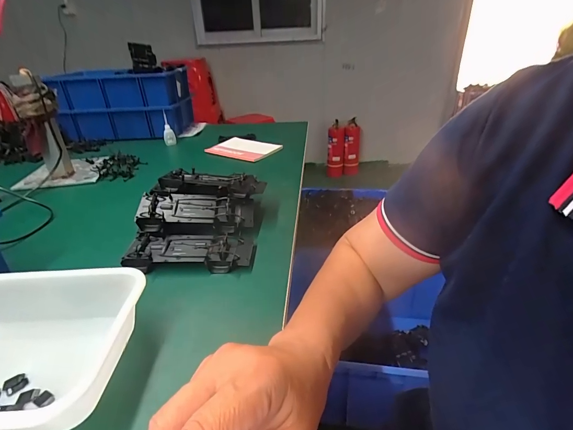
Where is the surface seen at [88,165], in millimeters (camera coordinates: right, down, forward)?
(-561, -141, 908)

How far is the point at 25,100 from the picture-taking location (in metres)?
0.715

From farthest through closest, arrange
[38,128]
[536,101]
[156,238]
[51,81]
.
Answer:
[51,81] > [38,128] > [156,238] > [536,101]

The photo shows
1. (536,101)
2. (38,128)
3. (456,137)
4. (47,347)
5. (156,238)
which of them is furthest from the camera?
(38,128)

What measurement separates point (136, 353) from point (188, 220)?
0.236 meters

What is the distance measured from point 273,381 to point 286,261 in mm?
347

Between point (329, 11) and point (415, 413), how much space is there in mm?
2532

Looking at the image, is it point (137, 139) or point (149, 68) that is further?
point (137, 139)

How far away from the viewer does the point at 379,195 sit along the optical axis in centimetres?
167.8

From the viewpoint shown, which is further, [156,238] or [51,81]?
[51,81]

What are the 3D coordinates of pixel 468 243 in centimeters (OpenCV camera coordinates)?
(13.7, 2.2, 24.3)

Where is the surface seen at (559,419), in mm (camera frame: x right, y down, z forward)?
(158, 118, 186)

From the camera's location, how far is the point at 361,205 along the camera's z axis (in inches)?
60.22

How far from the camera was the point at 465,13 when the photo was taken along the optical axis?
213.7cm

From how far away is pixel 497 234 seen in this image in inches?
8.61

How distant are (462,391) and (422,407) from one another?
200 mm

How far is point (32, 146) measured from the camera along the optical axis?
776mm

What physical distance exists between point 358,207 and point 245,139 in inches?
28.02

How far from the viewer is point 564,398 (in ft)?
0.602

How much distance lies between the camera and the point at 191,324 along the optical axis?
0.398 metres

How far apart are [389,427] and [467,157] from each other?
0.380 metres

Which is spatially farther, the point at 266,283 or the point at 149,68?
the point at 149,68

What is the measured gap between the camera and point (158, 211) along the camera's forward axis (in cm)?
54.7
